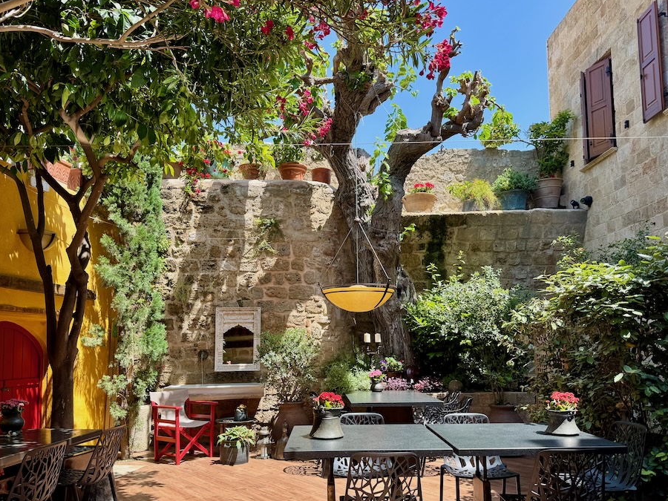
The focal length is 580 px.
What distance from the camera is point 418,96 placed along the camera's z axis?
26.8 ft

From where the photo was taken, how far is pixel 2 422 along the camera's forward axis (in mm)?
4122

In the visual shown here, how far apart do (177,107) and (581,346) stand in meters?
3.83

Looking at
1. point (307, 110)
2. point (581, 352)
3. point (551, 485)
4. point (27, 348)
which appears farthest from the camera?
point (307, 110)

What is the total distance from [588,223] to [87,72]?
7.41 meters

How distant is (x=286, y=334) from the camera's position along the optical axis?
7475mm

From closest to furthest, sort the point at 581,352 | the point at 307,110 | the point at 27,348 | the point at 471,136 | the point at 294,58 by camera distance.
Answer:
the point at 294,58 → the point at 581,352 → the point at 27,348 → the point at 307,110 → the point at 471,136

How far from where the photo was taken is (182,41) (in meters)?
3.66

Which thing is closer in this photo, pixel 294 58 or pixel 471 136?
pixel 294 58

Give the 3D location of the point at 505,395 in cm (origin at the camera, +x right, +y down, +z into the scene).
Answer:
(215, 182, 725)

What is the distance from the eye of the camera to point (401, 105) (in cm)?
827

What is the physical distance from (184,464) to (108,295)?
2.21 meters

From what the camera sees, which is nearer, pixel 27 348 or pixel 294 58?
pixel 294 58

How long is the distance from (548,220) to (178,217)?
5381mm

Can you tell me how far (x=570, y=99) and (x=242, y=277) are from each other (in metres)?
5.80

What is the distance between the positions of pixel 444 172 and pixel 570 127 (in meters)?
2.15

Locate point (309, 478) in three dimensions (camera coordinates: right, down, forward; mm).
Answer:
(-245, 2309, 5862)

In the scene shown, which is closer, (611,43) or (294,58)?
(294,58)

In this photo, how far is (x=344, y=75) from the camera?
23.2 feet

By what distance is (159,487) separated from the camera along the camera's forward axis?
553cm

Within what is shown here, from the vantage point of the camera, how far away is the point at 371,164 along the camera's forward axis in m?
8.41

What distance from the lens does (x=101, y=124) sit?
4.60 metres

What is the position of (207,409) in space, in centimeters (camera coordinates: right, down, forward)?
(-161, 202, 734)
